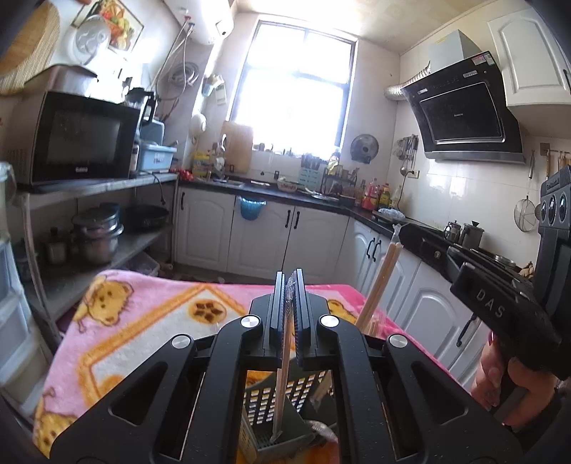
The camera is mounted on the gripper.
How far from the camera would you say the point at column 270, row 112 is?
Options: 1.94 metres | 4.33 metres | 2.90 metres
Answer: 1.94 metres
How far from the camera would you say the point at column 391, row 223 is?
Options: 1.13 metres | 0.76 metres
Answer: 1.13 metres
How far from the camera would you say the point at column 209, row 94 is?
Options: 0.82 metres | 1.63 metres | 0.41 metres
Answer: 1.63 metres
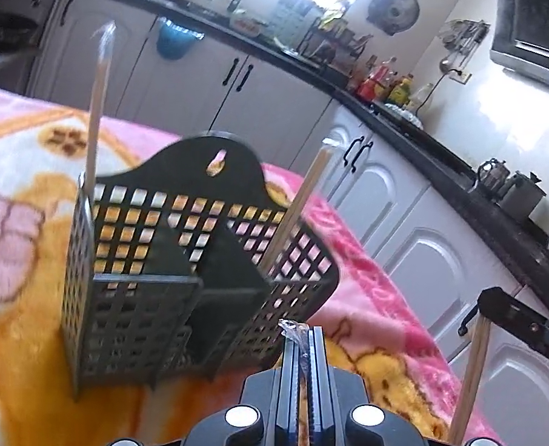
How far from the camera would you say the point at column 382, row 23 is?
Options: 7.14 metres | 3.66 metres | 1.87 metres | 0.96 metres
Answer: 1.87 metres
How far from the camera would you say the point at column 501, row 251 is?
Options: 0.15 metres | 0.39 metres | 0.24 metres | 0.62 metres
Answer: 0.62 metres
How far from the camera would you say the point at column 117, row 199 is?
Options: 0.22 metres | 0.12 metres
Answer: 0.22 metres
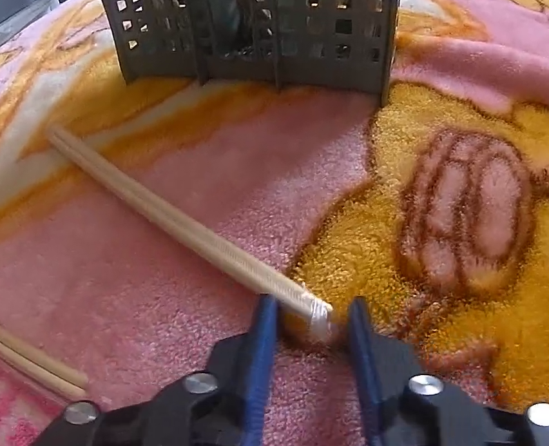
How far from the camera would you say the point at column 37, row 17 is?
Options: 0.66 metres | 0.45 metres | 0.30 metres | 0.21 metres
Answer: 0.66 metres
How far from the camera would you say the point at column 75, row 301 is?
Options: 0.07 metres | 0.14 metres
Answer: 0.14 metres
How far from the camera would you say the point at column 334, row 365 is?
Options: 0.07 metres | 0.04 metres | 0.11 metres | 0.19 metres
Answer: 0.11 metres
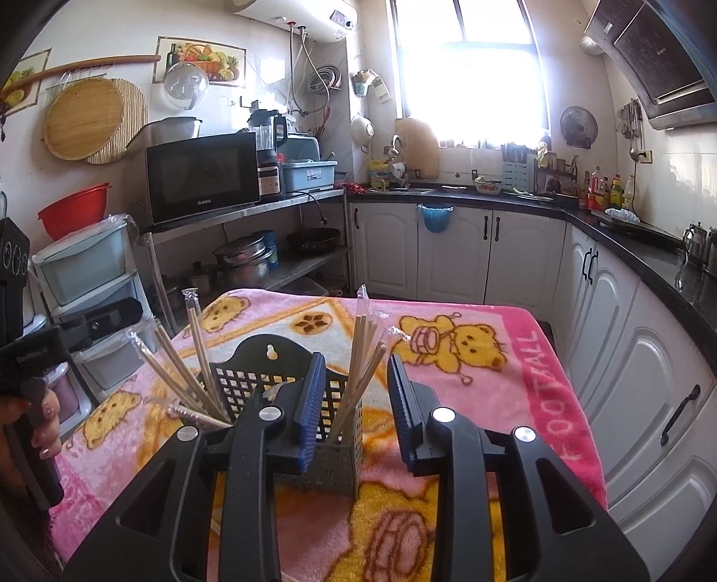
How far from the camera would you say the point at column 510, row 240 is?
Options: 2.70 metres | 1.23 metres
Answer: 1.23 metres
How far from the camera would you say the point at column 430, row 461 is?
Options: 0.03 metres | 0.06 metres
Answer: 0.06 metres
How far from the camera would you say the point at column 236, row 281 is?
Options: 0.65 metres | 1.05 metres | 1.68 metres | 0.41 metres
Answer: 1.05 metres
